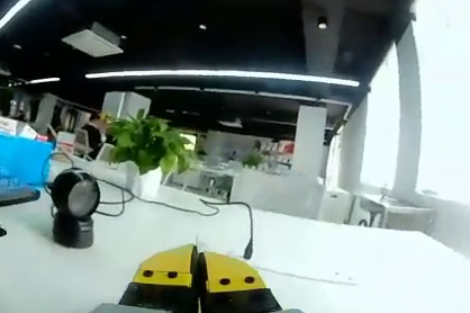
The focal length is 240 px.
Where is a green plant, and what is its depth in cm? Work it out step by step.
Position in the image: (146, 142)
Edge pixels: (111, 128), (190, 163)
Size in pixels = sqrt((190 - 111)^2 + (163 - 128)^2) = 86 px
True size: about 32.7 cm
Distance = focal length * true size / size in pixels = 240 * 32.7 / 86 = 91.3 cm
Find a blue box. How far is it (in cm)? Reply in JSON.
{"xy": [14, 162], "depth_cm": 48.6}
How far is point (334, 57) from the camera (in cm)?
312.6
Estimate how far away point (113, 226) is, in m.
0.483
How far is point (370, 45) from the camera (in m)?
2.572
